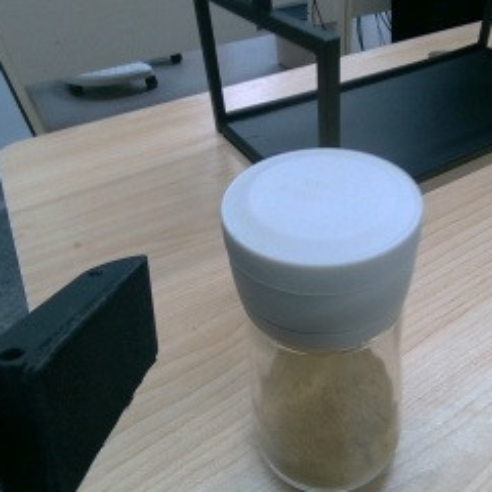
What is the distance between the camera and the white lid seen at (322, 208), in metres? I'd estimate 0.125 metres.
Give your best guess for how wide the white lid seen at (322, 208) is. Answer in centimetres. It measures about 5.0 centimetres.
